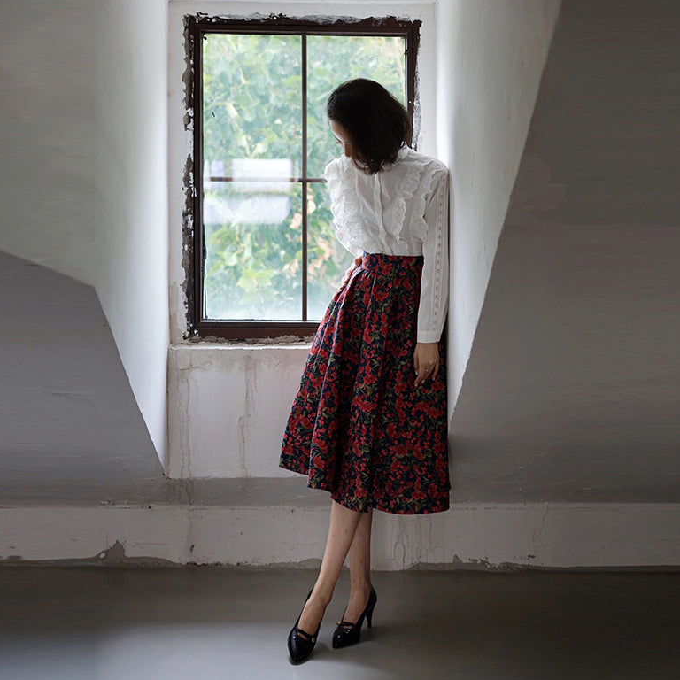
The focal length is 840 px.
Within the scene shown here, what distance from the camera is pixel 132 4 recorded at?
2050mm

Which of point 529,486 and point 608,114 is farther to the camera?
point 529,486

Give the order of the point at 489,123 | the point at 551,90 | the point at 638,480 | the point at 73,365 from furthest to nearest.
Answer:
the point at 638,480 → the point at 73,365 → the point at 489,123 → the point at 551,90

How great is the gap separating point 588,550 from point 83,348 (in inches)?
69.0

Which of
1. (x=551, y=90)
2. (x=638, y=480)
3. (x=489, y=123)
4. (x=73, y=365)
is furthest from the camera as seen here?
(x=638, y=480)

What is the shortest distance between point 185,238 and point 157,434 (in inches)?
25.2

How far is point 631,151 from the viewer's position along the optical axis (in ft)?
4.73

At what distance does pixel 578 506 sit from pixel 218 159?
1.63m

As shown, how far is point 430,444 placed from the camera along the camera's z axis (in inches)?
87.6

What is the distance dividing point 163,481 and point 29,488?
1.40ft

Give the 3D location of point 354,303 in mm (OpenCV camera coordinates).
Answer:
(39, -99, 2250)

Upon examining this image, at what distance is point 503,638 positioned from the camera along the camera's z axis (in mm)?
2256

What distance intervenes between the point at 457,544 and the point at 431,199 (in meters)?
1.20

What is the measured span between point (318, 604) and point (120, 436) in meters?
0.73

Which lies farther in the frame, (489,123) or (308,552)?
(308,552)

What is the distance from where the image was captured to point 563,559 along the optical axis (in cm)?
274

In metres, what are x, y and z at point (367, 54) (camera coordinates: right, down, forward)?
(0.09, -0.92, 2.69)

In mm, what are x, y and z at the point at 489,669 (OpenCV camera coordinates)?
(372, 822, 2089)

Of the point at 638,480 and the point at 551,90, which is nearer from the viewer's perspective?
the point at 551,90

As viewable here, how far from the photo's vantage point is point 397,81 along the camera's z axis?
2710mm

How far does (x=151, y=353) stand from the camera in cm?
238

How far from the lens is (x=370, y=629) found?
2.33m

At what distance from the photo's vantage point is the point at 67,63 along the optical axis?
1615 millimetres
